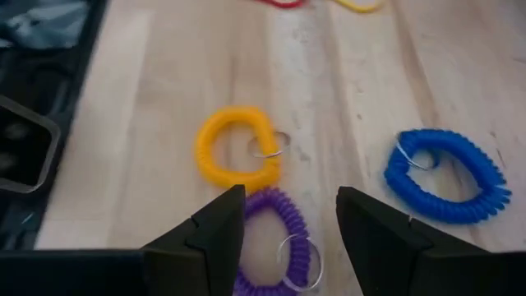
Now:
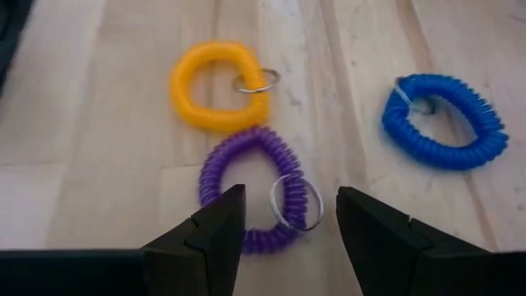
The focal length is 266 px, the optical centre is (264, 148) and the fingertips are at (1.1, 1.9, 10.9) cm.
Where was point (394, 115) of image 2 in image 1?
[396, 171]
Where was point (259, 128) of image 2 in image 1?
[270, 190]
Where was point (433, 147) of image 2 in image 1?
[434, 202]
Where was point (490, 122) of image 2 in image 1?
[491, 177]
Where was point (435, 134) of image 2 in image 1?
[438, 186]
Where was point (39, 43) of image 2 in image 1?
[90, 111]
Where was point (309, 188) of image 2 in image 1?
[313, 249]
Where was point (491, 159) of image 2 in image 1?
[494, 213]
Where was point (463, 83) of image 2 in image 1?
[464, 137]
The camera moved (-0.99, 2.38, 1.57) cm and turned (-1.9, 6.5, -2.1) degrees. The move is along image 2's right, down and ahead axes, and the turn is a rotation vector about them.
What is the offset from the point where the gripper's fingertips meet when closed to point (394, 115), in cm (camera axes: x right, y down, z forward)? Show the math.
Same point in image 1: (396, 171)
Lens distortion: small
Without the rotation = (396, 171) rotated by (1.9, -6.5, 2.1) degrees = (359, 165)
Shift in y = 165 - 115 = 50 px
Pixels from centre = 165 - 148 = 17 px
Depth = (focal length * move down - pixels from centre * move ahead) / shift = (266 * 2.38 - 17 * 1.57) / 50 = (633.08 - 26.69) / 50 = 606.39 / 50 = 12.1 cm
Right of the camera = (x - centre x) * depth / focal length = (394 - 264) * 12.1 / 266 = 5.9 cm
Down from the camera = (y - centre y) * depth / focal length = (115 - 148) * 12.1 / 266 = -1.5 cm
From the fingertips = (right, down, depth) - fingertips = (5.9, -1.5, 12.1) - (1.1, 1.9, 10.9) = (4.8, -3.4, 1.2) cm
Would the fingertips close on that exact spot? no
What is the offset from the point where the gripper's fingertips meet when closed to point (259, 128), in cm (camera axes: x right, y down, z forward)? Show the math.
Same point in image 1: (270, 190)
Lens distortion: small
Without the rotation = (270, 190) rotated by (1.9, -6.5, 2.1) degrees = (238, 181)
Shift in y = 181 - 128 = 53 px
Pixels from centre = 181 - 148 = 33 px
Depth = (focal length * move down - pixels from centre * move ahead) / shift = (266 * 2.38 - 33 * 1.57) / 53 = (633.08 - 51.81) / 53 = 581.27 / 53 = 11.0 cm
Right of the camera = (x - centre x) * depth / focal length = (259 - 264) * 11.0 / 266 = -0.2 cm
Down from the camera = (y - centre y) * depth / focal length = (128 - 148) * 11.0 / 266 = -0.8 cm
From the fingertips = (right, down, depth) - fingertips = (-0.2, -0.8, 11.0) - (1.1, 1.9, 10.9) = (-1.3, -2.7, 0.1) cm
Would the fingertips close on that exact spot? no
